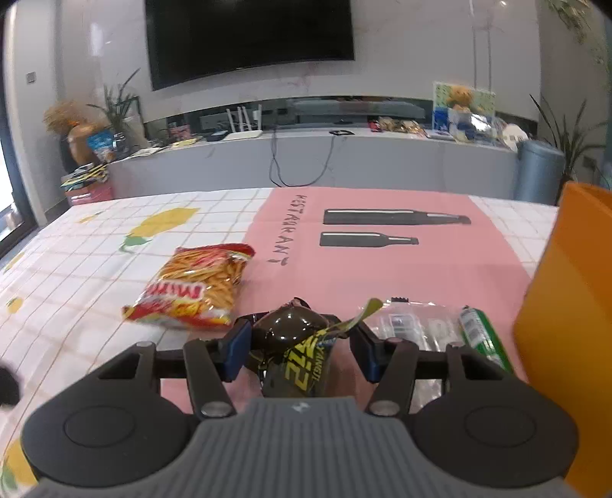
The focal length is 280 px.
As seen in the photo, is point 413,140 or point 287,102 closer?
point 413,140

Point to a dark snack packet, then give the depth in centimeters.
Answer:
(294, 344), 11.9 centimeters

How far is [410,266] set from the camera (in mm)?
233

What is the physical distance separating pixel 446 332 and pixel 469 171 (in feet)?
4.458

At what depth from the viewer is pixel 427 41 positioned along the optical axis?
3.511ft

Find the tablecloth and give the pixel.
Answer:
(382,276)

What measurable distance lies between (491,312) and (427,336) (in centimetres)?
7.3

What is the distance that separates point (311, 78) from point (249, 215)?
4.390 feet

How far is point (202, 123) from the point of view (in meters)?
1.544

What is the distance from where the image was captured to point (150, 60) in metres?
1.237

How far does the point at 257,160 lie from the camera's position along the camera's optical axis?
1369 millimetres

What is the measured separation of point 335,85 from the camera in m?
1.322

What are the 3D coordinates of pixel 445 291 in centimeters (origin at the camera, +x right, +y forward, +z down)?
(11.2, 20.4, 2.6)

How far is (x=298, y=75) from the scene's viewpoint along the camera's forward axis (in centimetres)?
131.3

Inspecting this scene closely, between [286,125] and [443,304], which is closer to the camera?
[443,304]

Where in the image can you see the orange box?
(565,306)

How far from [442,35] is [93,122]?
236.8cm

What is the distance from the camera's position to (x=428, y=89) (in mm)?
1235

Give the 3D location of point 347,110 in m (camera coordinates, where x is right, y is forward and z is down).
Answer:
(0.251, 1.419, -0.814)

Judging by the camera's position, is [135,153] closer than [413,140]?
No
